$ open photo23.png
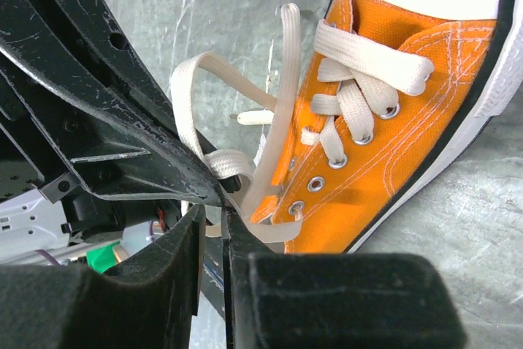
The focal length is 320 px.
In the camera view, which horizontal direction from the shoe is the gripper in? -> left
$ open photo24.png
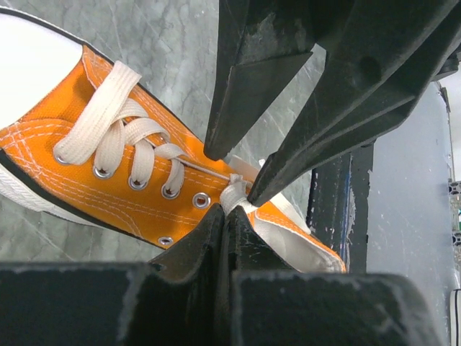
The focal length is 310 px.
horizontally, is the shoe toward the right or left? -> left
